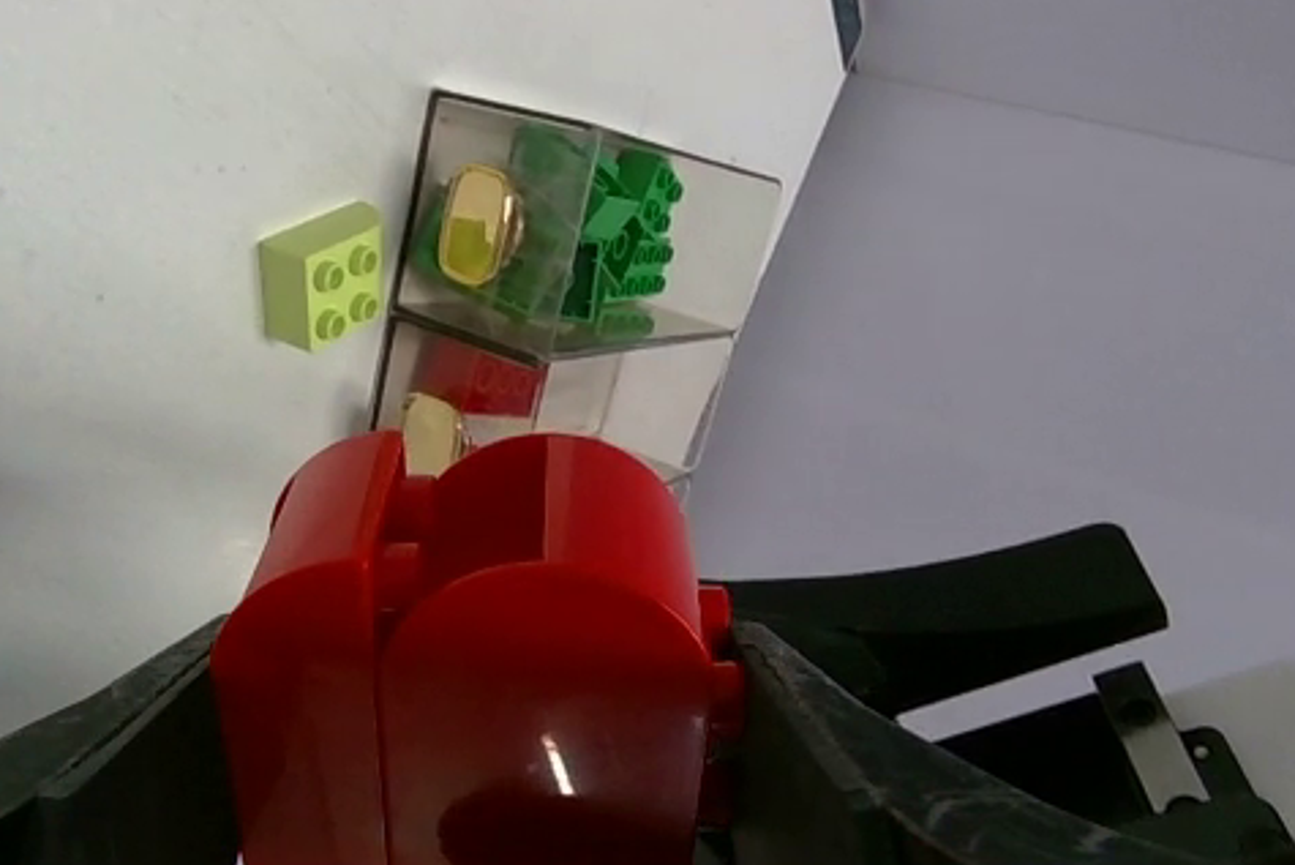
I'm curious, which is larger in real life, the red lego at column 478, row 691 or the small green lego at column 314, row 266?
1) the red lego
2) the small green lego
1
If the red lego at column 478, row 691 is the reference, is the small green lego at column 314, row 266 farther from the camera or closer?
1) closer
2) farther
2
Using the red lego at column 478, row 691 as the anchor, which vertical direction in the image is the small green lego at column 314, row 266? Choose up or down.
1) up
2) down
1
